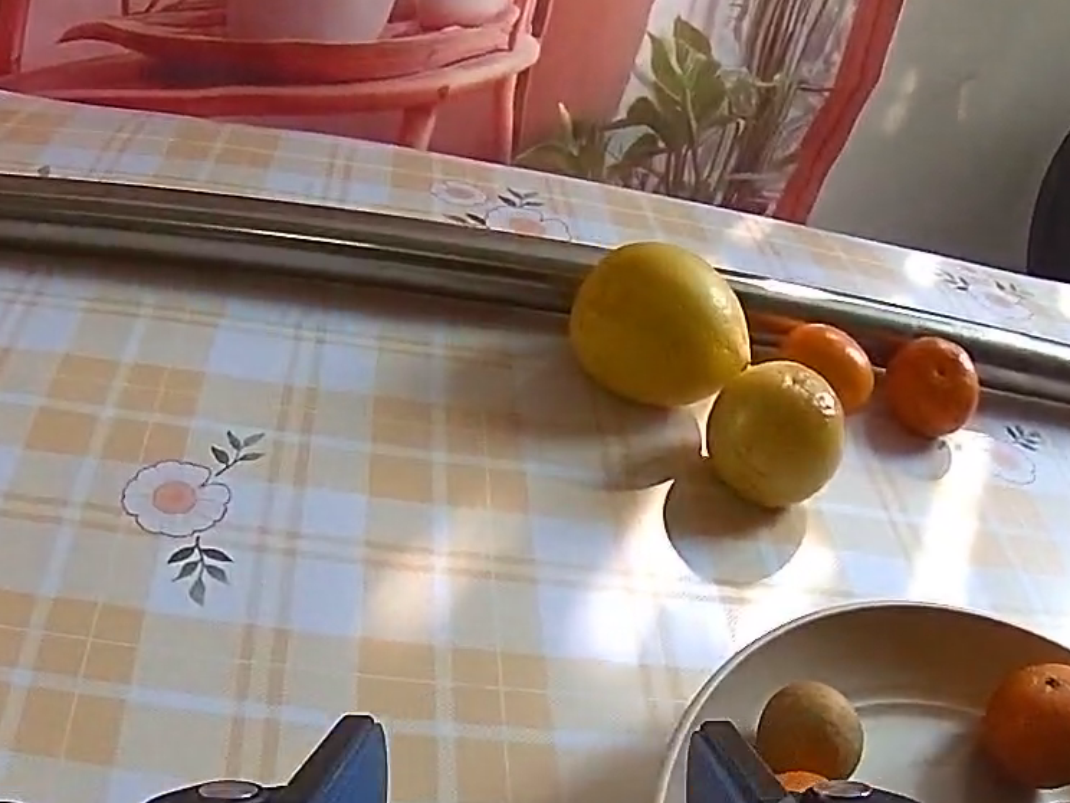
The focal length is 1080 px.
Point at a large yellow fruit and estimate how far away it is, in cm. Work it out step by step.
Location: (660, 336)
Edges: (602, 260), (711, 394)
Size in the image = √((711 - 602)² + (394 - 260)²) = 173 px
True size ≈ 5.8 cm
Depth = focal length × true size / size in the image = 1080 × 5.8 / 173 = 36.2 cm
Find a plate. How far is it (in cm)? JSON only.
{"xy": [924, 672], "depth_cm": 29.2}
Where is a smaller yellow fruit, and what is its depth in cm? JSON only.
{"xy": [811, 731], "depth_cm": 24.6}
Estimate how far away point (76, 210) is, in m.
0.361
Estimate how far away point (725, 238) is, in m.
0.516
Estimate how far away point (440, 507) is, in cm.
32.1
